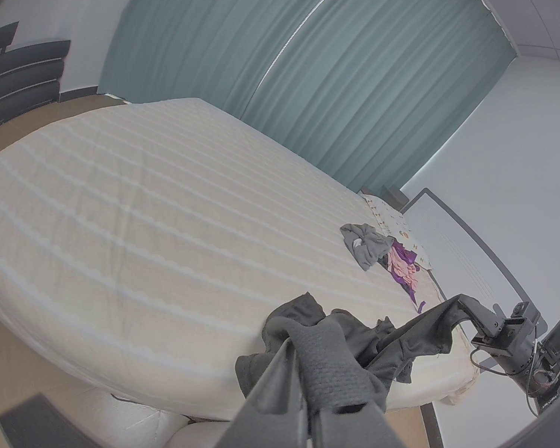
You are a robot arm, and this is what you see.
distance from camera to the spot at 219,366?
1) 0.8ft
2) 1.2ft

1

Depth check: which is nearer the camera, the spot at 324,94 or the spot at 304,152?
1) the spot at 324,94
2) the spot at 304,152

1

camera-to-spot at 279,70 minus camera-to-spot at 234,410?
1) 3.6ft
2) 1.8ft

1

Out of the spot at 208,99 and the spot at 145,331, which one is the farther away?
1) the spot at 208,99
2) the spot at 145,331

1

